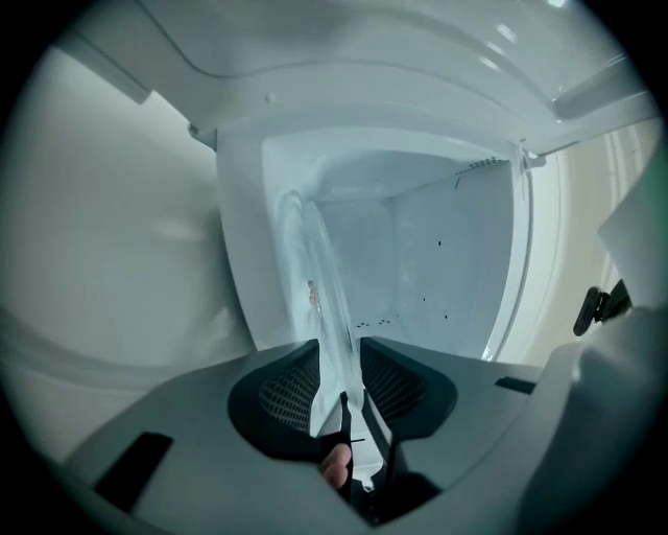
**Question:** how far away is point 333,227 from the camera in this shot
I need it in metres.
**Answer:** 0.309 m

**Question:** How far off is point 366,334 from whoever took this picture? I need it in metres.
**Answer:** 0.338 m

**Question:** Of point 434,243 and point 372,209, which is a longer way from the camera?
**Answer:** point 372,209

**Question:** Tell me: point 440,321 or point 460,307, which is nearer the camera?
**Answer:** point 460,307

